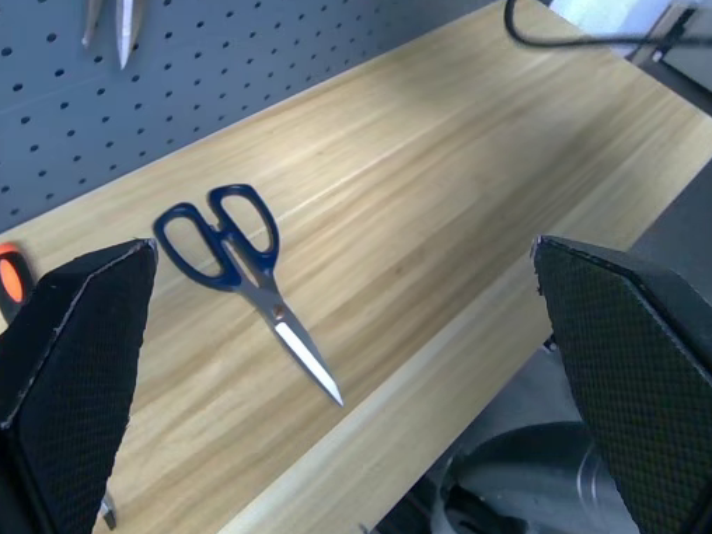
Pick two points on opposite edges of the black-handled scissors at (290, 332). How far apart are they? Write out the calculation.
True span ~ 15.1 cm
Edge pixels: (213, 225), (341, 404)
Apparent span = sqrt((341 - 213)**2 + (404 - 225)**2) = 220 px
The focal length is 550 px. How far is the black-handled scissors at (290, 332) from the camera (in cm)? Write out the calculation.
Distance = focal length * true span / apparent span = 550 * 15.1 / 220 = 37.8 cm
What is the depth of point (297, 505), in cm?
30.0
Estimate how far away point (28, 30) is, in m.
0.286
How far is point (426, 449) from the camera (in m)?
0.329
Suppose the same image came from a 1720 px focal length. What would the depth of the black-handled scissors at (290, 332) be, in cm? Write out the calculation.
Distance = focal length * true span / apparent span = 1720 * 15.1 / 220 = 118.1 cm
